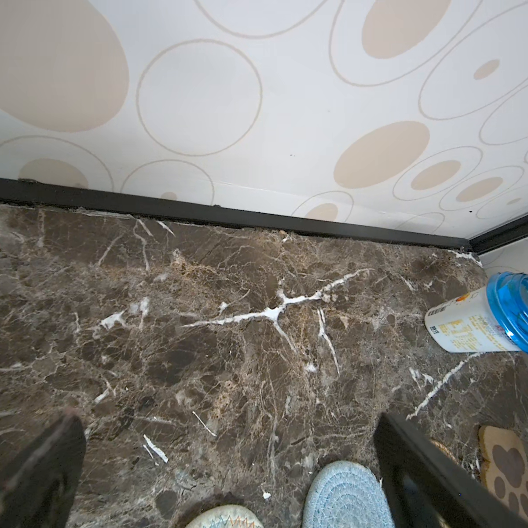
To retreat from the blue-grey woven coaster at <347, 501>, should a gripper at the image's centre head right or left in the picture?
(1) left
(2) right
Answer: 1
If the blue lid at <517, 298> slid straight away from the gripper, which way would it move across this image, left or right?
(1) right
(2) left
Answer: 1
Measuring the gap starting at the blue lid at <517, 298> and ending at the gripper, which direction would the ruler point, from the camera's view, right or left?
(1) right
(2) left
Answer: 2
